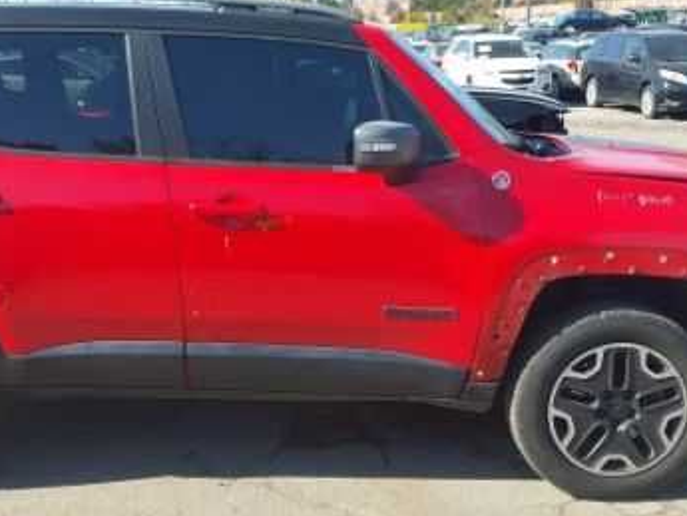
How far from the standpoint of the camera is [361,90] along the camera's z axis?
371 cm

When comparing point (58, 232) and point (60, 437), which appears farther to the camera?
point (60, 437)

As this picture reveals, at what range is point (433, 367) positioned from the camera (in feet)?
12.3

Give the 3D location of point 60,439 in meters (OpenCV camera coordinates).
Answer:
(-1.25, 0.80, 4.34)

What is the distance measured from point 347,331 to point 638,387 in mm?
1107

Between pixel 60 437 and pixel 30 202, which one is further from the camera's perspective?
pixel 60 437

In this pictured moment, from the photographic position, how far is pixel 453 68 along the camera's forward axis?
23.7 metres

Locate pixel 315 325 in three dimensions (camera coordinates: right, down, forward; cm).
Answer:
(-10, 25, 368)

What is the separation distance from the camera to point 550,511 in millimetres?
3812

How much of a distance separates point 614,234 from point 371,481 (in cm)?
134

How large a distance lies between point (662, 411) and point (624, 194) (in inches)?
32.6

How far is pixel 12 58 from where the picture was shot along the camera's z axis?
3612mm

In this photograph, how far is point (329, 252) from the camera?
3.59 m

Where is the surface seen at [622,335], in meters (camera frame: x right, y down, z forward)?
(1.02, 0.28, 3.75)

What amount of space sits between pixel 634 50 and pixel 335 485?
18.1 meters

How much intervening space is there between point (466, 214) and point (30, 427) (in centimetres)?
225

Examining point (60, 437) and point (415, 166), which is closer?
point (415, 166)

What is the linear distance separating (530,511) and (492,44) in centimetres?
2051

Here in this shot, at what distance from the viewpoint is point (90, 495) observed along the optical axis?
3.81 metres

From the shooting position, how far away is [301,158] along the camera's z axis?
3.63 m

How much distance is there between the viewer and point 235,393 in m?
3.81
